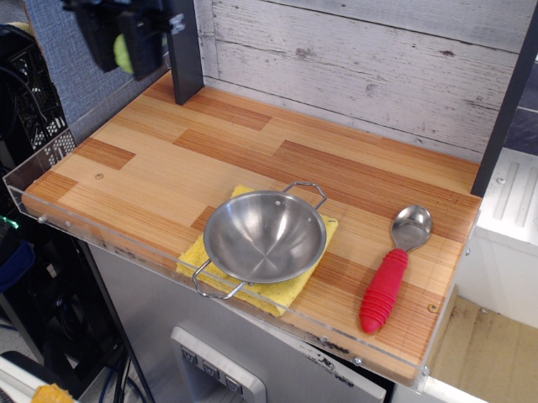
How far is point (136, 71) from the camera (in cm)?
35.7
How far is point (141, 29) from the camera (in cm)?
33.6
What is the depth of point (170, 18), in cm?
32.5
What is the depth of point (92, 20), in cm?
35.2
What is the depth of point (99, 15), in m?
0.35
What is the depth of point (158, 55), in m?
0.37
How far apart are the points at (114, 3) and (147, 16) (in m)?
0.04
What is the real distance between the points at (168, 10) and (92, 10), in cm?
6.3
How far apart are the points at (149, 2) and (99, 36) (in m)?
0.05
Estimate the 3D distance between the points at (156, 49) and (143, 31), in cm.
2.9
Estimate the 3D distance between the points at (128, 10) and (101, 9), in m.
0.03
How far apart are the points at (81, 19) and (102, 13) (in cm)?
1.6
